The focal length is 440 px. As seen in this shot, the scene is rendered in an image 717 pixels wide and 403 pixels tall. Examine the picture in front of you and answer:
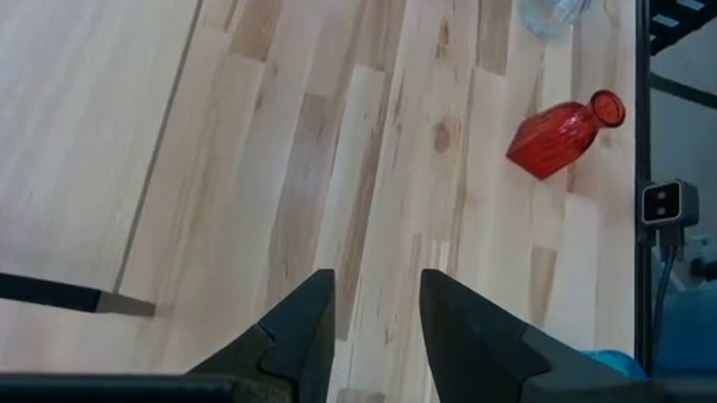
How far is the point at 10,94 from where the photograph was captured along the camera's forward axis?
0.775 feet

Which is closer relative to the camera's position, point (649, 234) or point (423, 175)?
point (423, 175)

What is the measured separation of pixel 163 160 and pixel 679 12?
86.3 cm

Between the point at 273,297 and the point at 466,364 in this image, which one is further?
the point at 273,297

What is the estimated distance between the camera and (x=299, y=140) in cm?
43.3

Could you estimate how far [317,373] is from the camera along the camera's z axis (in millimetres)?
74

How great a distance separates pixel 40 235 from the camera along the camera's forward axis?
223 millimetres

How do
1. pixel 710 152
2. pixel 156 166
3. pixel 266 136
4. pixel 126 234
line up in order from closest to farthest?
pixel 126 234 → pixel 156 166 → pixel 266 136 → pixel 710 152

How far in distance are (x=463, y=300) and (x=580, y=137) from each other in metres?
0.404

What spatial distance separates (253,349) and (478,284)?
41.1 cm

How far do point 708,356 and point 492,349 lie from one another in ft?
4.221

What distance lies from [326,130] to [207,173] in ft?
0.405

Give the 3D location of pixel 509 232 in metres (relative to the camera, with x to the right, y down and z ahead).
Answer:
(0.160, 0.033, 0.472)

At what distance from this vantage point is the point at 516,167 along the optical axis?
1.620 ft

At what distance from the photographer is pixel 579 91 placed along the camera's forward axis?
0.547 metres

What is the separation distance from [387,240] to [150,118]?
24.9 cm

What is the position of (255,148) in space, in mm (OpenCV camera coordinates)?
(-98, -50, 419)

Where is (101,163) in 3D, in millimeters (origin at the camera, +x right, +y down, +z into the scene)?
(-144, -21, 240)

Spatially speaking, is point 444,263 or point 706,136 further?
point 706,136

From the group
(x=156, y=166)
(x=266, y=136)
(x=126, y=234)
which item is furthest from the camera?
(x=266, y=136)

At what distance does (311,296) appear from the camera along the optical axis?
87 mm

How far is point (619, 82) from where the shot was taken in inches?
22.38

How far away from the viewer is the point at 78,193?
0.766 feet
